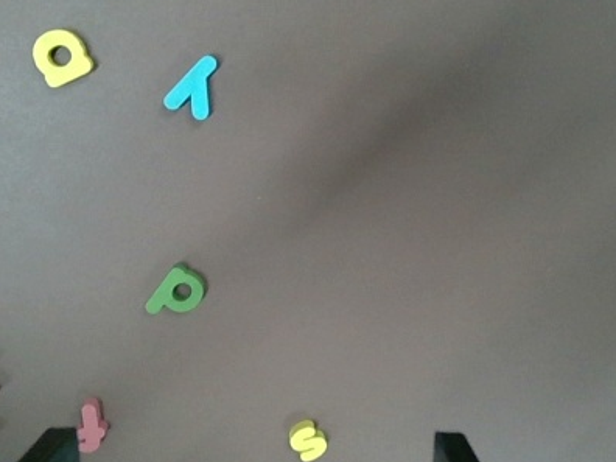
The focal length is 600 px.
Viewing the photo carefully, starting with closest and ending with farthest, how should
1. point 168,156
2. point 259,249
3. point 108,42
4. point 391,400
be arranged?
point 108,42
point 168,156
point 259,249
point 391,400

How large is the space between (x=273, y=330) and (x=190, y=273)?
0.063 meters

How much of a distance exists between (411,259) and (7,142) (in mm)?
235

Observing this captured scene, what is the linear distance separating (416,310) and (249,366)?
108mm

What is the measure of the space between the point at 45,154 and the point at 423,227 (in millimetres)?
216

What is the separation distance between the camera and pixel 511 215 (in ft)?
1.191

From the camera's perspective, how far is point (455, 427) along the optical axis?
1.326 ft

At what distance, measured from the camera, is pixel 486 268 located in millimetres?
372

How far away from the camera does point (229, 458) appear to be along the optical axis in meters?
0.388

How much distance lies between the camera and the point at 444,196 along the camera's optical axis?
1.162 feet

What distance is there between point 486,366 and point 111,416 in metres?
0.240

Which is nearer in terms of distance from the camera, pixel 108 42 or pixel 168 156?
pixel 108 42

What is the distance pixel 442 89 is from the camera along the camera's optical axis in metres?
0.336

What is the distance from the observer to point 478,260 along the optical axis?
1.211 feet

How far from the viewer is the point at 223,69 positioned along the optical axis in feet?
1.041

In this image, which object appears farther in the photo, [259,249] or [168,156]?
[259,249]

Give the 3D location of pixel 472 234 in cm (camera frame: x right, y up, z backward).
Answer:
(9.9, -0.2, -36.4)

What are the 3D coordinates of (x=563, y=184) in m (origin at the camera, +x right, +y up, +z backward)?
(0.154, 0.028, -0.361)

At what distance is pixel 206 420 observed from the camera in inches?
14.88

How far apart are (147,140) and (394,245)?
0.504 feet

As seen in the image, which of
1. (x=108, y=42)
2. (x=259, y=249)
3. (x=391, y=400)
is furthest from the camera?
(x=391, y=400)

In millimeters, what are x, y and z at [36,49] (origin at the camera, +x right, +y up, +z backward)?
(-135, 91, -295)

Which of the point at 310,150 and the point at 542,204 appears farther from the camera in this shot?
the point at 542,204
